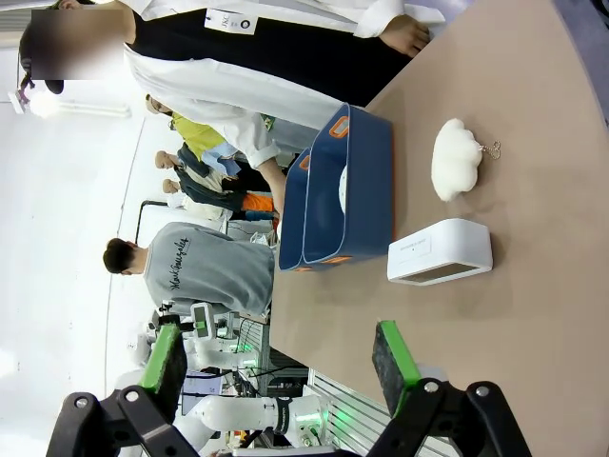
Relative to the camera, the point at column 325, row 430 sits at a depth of 98 centimetres.
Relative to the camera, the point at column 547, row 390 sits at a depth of 25 centimetres.
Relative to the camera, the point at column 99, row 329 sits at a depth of 381 centimetres.
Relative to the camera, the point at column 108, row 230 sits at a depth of 415 centimetres.
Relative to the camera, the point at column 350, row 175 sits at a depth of 54 centimetres.
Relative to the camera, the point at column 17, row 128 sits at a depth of 378 centimetres.
